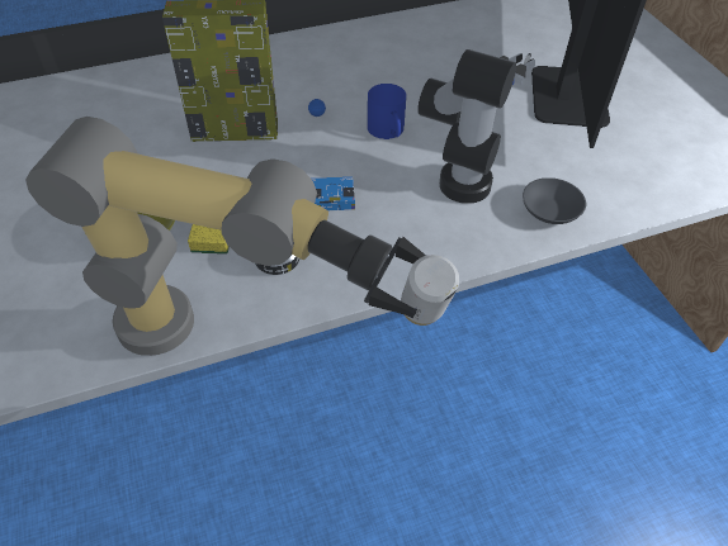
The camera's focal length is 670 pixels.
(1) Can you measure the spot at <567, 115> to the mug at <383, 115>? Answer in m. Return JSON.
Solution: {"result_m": 0.43}
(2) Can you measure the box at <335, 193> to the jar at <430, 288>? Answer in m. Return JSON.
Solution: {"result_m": 0.55}
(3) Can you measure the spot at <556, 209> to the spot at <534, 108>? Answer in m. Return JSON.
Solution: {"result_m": 0.33}
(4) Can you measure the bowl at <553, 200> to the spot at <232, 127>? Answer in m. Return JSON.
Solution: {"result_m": 0.69}
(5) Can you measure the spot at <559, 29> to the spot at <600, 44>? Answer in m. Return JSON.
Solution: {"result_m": 0.50}
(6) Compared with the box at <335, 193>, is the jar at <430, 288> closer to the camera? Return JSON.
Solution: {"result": true}
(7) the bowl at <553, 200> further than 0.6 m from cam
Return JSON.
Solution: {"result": true}
